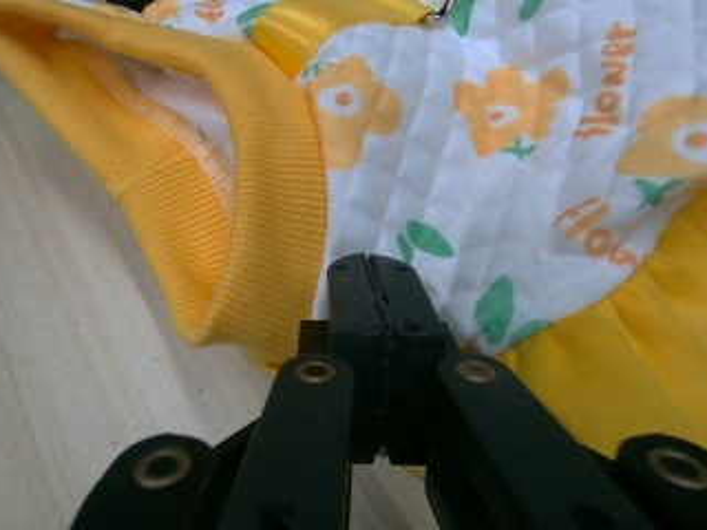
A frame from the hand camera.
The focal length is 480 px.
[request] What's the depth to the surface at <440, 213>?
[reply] about 0.102 m
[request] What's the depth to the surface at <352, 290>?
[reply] about 0.085 m
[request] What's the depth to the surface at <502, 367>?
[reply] about 0.071 m
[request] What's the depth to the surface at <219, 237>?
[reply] about 0.096 m
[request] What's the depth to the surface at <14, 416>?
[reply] about 0.120 m
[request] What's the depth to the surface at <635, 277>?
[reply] about 0.101 m
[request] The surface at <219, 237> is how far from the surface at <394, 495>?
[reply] about 0.067 m
